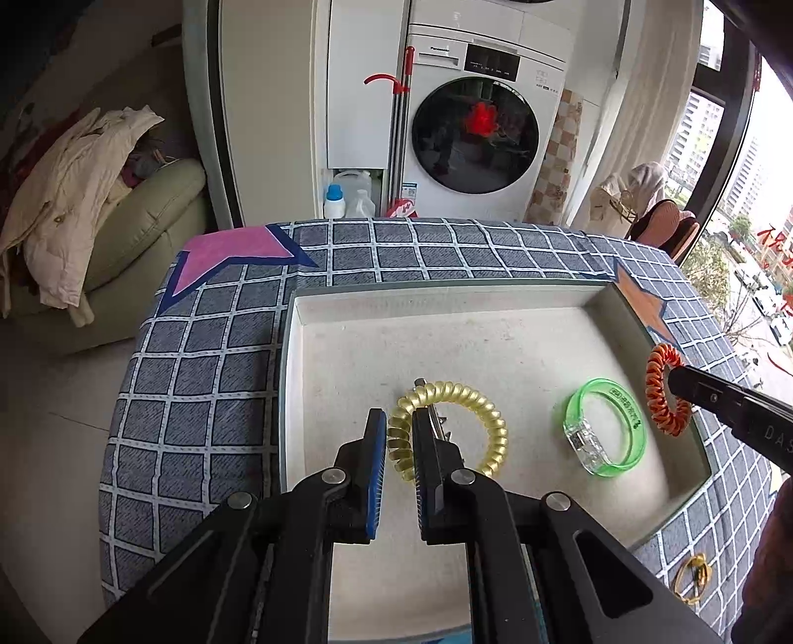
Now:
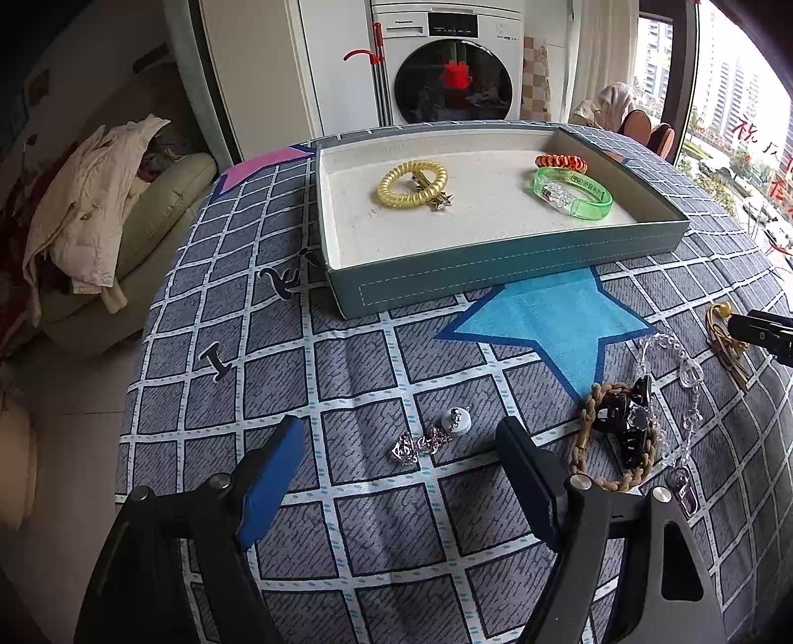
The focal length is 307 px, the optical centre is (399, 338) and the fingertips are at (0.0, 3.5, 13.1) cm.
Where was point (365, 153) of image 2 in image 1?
[352, 308]
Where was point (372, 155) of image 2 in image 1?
[362, 311]
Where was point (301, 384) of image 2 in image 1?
out of view
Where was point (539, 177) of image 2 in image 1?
[576, 399]
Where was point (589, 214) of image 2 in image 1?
[614, 473]
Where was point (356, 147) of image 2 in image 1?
[340, 299]
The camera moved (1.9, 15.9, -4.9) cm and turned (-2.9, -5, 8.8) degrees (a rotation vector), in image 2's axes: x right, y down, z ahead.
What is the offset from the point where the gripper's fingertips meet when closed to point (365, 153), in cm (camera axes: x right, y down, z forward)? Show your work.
Same point in image 1: (352, 308)
Lens distortion: too large to triangulate
Depth ≈ 27.1 cm
Right of the camera ≈ -3.6 cm
Down from the camera ≈ -18.9 cm
From the fingertips = (right, down, depth) − fingertips = (-3.6, -18.9, 27.1) − (0.0, 3.5, 13.1) = (-3.6, -22.4, 14.0) cm
Between the fingers? no
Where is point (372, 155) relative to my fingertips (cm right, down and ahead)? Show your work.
Same point in image 1: (362, 311)
Lens distortion: too large to triangulate
Depth ≈ 27.5 cm
Right of the camera ≈ -2.8 cm
Down from the camera ≈ -18.9 cm
From the fingertips = (right, down, depth) − fingertips = (-2.8, -18.9, 27.5) − (0.0, 3.5, 13.1) = (-2.8, -22.4, 14.4) cm
Between the fingers? no
